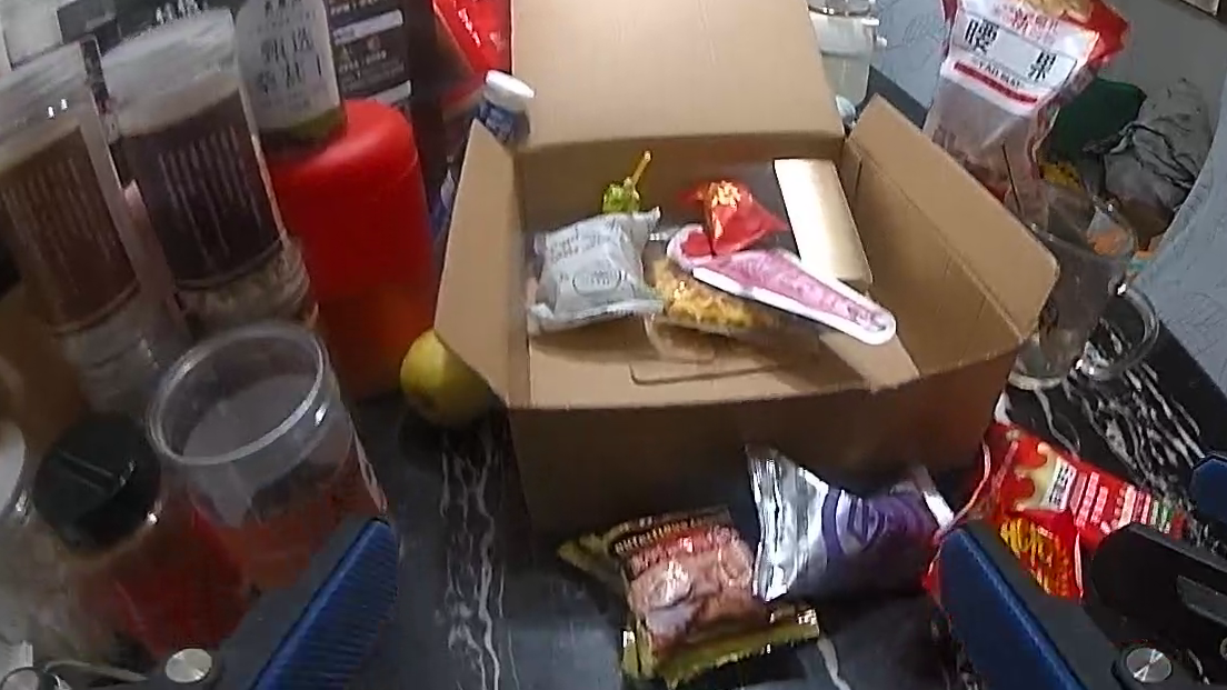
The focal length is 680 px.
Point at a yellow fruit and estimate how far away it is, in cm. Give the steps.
Pixel: (439, 382)
Opposite edges: (407, 354), (474, 420)
Apparent span = sqrt((474 - 407)**2 + (420 - 354)**2) = 94 px
Actual span ~ 4.9 cm
Distance from the camera = focal length * actual span / apparent span = 680 * 4.9 / 94 = 35.4 cm
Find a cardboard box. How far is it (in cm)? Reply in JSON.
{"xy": [661, 27], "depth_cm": 46.6}
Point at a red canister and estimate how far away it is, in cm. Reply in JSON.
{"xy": [352, 197], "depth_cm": 30.0}
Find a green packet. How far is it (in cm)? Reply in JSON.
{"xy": [679, 569], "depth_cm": 24.3}
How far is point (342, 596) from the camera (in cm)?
9.0
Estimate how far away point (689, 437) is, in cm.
27.0
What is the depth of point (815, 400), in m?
0.27
